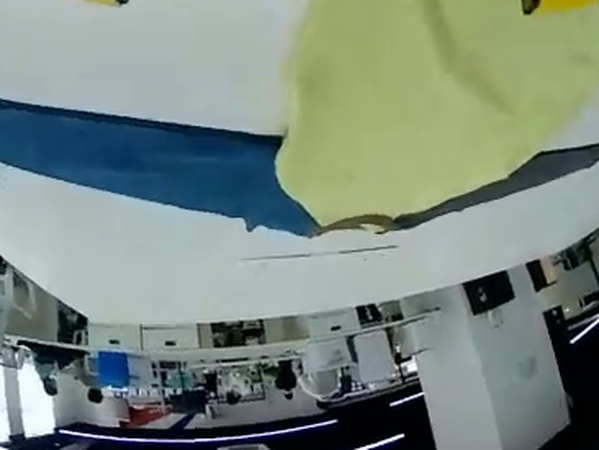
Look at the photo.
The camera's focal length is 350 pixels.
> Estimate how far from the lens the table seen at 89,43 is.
About 0.160 meters
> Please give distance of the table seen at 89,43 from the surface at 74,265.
About 0.452 meters
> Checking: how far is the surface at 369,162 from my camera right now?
About 0.326 meters
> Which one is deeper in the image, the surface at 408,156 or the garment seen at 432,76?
The surface at 408,156
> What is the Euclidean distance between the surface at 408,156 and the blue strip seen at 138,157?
About 0.257 meters
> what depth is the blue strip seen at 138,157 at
About 0.269 meters
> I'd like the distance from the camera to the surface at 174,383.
About 5.149 meters
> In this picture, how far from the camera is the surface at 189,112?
About 0.234 meters
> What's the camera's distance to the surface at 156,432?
About 5.278 meters
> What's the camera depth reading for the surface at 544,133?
About 0.329 meters
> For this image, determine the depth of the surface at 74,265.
About 0.490 meters
